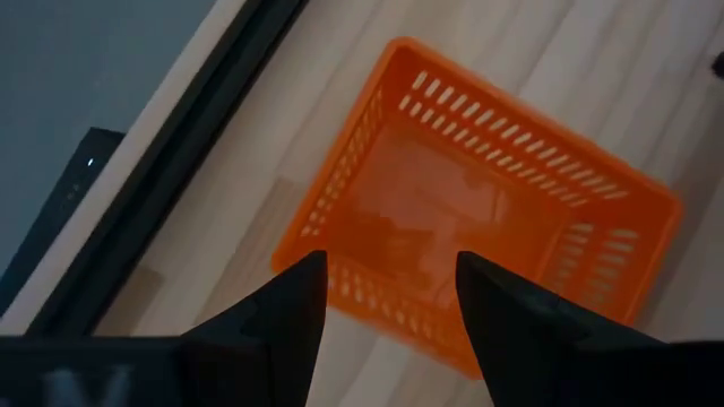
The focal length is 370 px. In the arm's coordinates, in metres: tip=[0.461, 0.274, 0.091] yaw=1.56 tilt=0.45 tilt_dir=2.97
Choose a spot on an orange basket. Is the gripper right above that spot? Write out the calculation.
Orange basket: at (456, 174)
Going straight down, the gripper lands at: (371, 258)
Offset right in the picture ≈ 0.049 m
Offset up in the picture ≈ 0.047 m
Picture right, in the arm's axes = (cos(yaw), sin(yaw)) = (cos(1.56), sin(1.56)) = (0.011, 1.000)
Picture up, in the arm's axes = (-sin(yaw), cos(yaw)) = (-1.000, 0.011)
Move = offset right × picture right + offset up × picture up = 0.049 × (0.011, 1.000) + 0.047 × (-1.000, 0.011) = (-0.046, 0.050) m
Target = tip + move = (0.461, 0.274) + (-0.046, 0.050) = (0.415, 0.324) m
Length of the move = √((-0.046)² + 0.050²) = 0.068 m
Lined up (within 0.02 m)? 0.068 ≥ 0.02, so no
